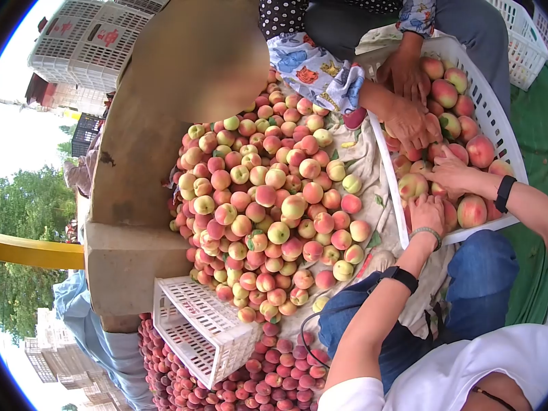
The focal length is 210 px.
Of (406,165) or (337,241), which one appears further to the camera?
(337,241)

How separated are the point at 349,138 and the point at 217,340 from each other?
3.006ft

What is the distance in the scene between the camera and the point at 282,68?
1.095 ft

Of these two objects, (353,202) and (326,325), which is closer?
(326,325)

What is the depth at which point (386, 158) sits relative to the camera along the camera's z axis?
38.5 centimetres

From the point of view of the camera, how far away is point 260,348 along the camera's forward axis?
2.654 feet

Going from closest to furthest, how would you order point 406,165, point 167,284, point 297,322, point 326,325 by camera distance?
point 326,325 < point 406,165 < point 297,322 < point 167,284

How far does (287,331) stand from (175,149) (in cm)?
109.5

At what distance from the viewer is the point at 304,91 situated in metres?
0.39

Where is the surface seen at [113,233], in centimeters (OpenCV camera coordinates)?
(-84.3, 14.2, 85.4)

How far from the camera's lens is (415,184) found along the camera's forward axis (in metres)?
0.39

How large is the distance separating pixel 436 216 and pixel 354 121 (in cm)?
53.5

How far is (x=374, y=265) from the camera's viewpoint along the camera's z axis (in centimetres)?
62.7

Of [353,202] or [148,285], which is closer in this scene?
[353,202]

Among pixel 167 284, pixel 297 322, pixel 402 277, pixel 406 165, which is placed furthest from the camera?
pixel 167 284

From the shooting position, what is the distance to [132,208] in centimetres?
101.7

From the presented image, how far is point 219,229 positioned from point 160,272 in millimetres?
514

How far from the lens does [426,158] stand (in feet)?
1.37

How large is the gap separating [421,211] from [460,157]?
171 mm

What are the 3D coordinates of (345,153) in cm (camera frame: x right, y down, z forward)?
(26.6, -19.6, 74.2)

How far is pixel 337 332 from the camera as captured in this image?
289 millimetres

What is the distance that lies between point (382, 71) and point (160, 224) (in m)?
1.32

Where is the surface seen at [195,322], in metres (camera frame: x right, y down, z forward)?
(-0.325, 0.471, 0.712)
